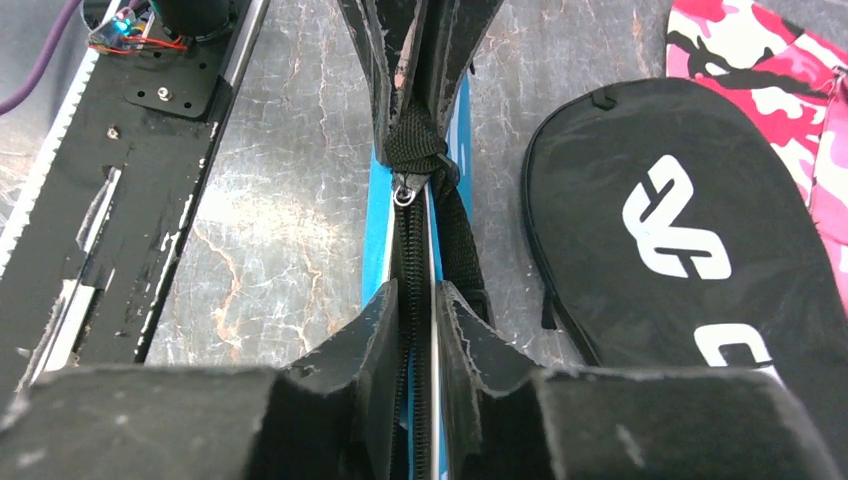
Q1. how far do the fingers have to go forward to get to the black strap at x=416, y=147
Report lengths in inches.
A1. ~1.1 in

